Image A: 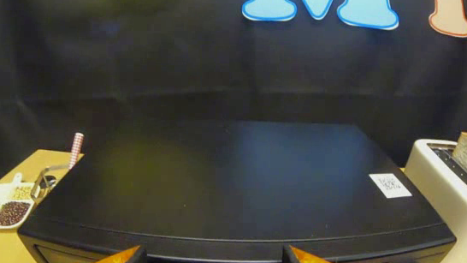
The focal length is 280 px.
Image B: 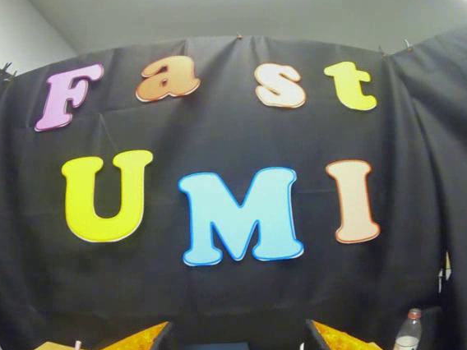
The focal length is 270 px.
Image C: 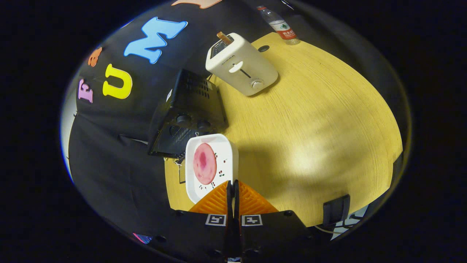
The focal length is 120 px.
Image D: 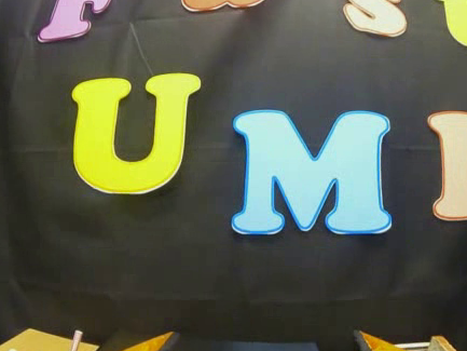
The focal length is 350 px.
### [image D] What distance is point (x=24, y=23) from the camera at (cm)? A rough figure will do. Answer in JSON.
{"result_cm": 77}

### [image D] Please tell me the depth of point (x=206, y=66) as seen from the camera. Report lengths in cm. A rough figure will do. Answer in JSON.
{"result_cm": 74}

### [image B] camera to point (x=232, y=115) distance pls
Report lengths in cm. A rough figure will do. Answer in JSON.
{"result_cm": 75}

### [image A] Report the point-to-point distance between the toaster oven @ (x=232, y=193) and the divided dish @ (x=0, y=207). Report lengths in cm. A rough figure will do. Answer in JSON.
{"result_cm": 44}

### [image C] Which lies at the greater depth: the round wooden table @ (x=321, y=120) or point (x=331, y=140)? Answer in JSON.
{"result": "round wooden table @ (x=321, y=120)"}

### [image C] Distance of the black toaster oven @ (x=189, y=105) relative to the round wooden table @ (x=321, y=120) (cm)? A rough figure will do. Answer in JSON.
{"result_cm": 24}

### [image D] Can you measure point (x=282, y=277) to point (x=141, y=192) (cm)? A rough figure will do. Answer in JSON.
{"result_cm": 36}

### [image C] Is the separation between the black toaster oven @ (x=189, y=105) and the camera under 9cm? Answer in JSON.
{"result": false}

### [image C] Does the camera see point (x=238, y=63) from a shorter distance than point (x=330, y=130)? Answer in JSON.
{"result": false}

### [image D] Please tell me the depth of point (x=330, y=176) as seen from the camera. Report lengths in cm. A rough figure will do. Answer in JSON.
{"result_cm": 71}

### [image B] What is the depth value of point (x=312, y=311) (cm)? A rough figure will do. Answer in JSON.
{"result_cm": 62}

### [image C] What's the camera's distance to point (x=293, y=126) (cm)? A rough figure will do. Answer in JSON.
{"result_cm": 19}

